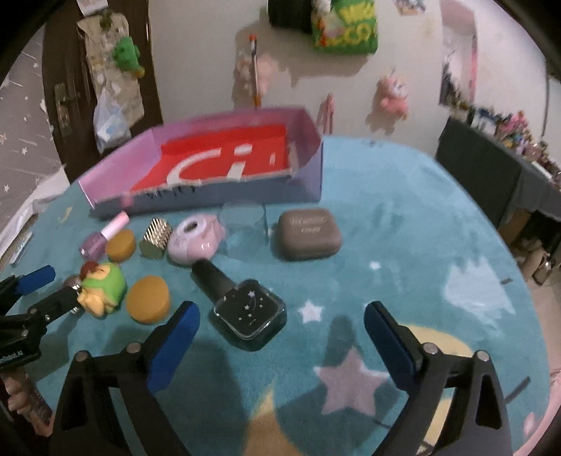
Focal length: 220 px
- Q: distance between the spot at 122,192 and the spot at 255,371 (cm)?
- roughly 34.4 centimetres
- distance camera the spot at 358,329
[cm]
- roughly 12.3 centimetres
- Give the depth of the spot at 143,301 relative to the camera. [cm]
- roughly 12.5 centimetres
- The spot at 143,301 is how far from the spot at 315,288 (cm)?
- roughly 12.4 centimetres
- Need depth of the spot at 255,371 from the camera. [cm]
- roughly 10.9 centimetres
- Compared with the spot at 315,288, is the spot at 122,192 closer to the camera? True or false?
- false
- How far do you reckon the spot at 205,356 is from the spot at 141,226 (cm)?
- roughly 17.8 centimetres
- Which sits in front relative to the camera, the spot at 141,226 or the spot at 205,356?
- the spot at 205,356
